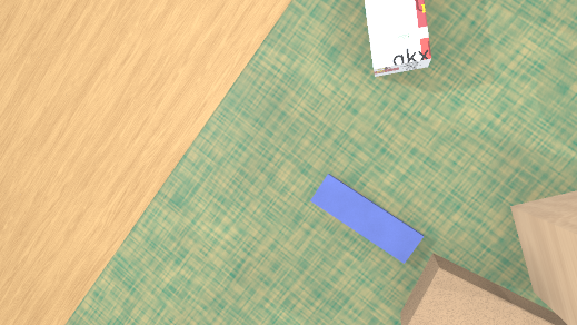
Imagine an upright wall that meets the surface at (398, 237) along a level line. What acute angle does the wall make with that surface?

90 deg

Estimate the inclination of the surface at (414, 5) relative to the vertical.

90 deg

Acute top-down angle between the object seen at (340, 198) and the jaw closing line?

33 deg

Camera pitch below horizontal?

79 deg

